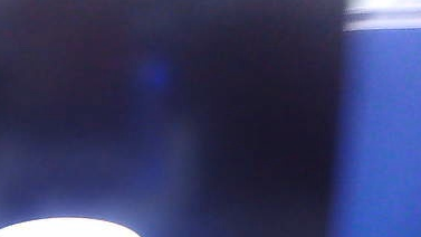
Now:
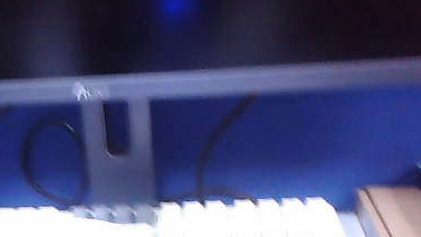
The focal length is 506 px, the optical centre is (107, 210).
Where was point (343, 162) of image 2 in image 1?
out of view
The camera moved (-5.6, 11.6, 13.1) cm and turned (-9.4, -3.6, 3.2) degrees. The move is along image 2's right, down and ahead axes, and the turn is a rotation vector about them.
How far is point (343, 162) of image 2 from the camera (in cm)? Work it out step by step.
Same point in image 1: out of view, so can't triangulate
Depth ~ 49.9 cm
